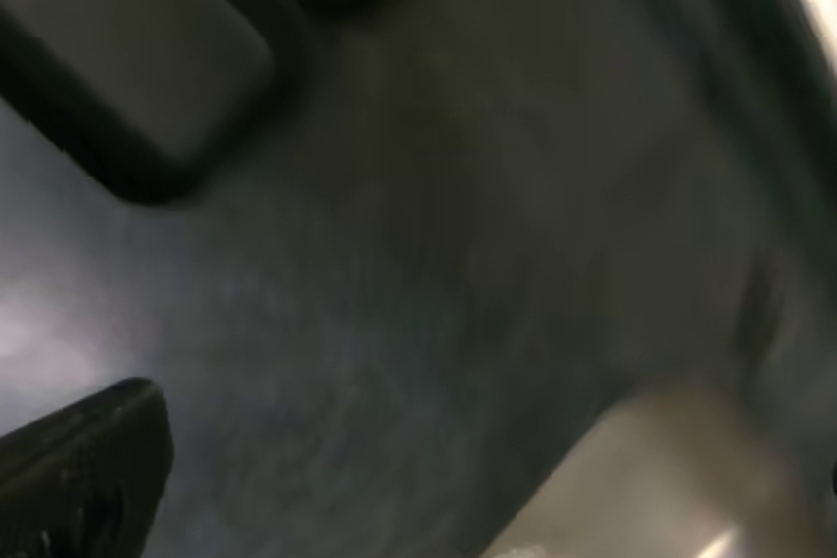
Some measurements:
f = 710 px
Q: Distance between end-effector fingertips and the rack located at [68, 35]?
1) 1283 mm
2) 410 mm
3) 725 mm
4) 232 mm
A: 4) 232 mm
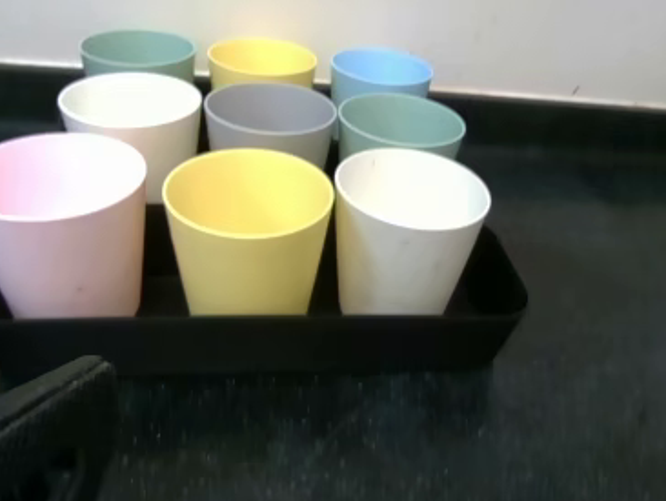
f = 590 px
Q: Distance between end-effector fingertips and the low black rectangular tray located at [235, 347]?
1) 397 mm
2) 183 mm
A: 2) 183 mm
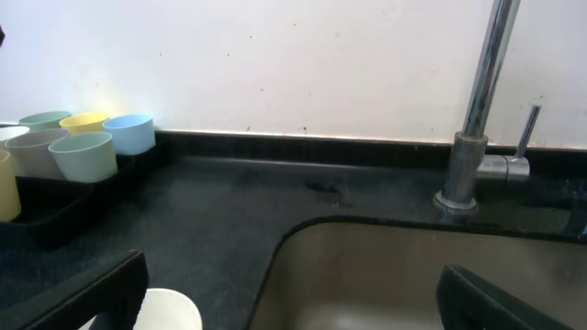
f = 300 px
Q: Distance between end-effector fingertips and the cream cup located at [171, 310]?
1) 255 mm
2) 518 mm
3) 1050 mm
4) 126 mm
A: 4) 126 mm
